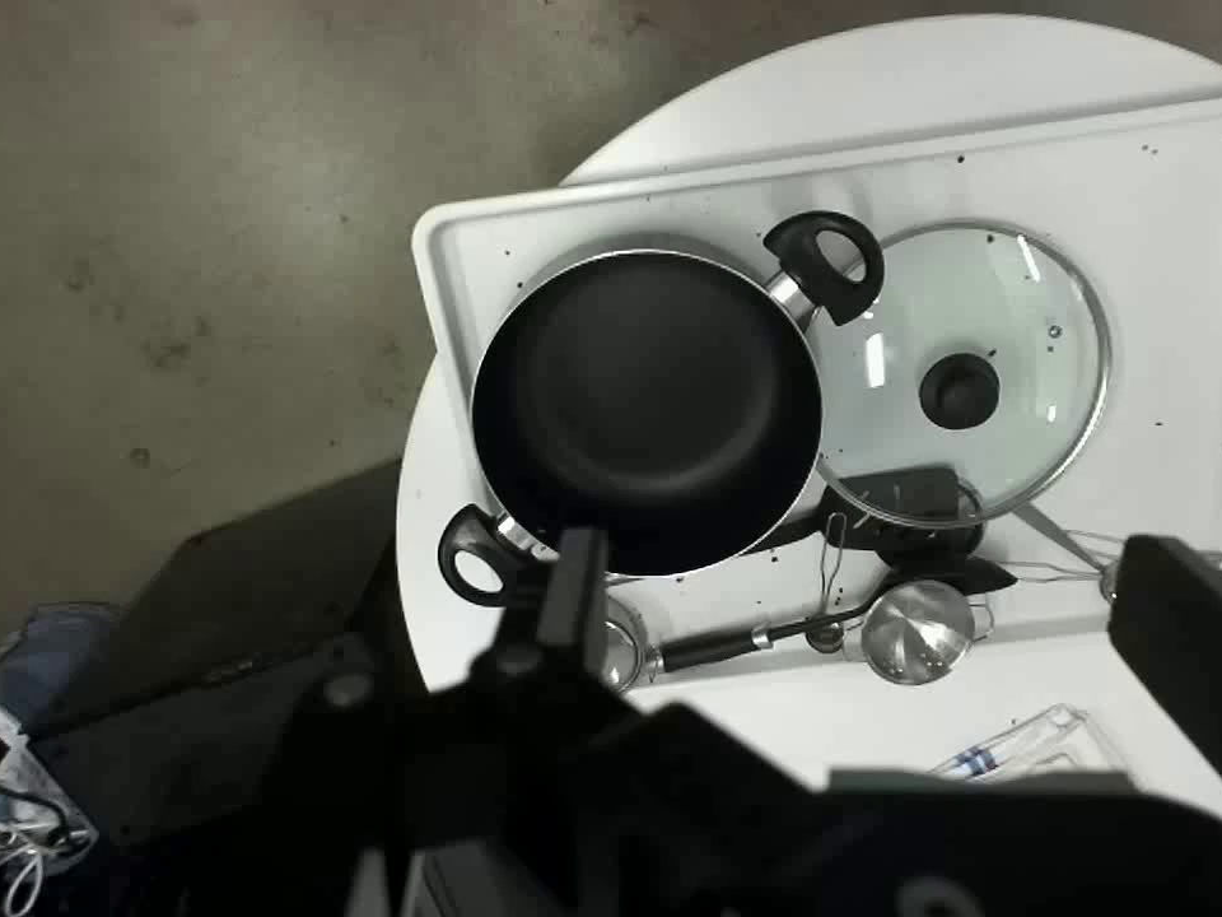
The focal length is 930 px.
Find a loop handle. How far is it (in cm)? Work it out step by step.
Pixel: (822, 280)
Opposite edges: (793, 217), (874, 302)
Size in the image = √((874 − 793)² + (302 − 217)²) = 117 px
Real size ≈ 7.6 cm
Depth = focal length × real size / size in the image = 930 × 7.6 / 117 = 60.4 cm
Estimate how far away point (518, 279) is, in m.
0.71
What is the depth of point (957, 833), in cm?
9.0
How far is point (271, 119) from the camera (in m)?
1.34
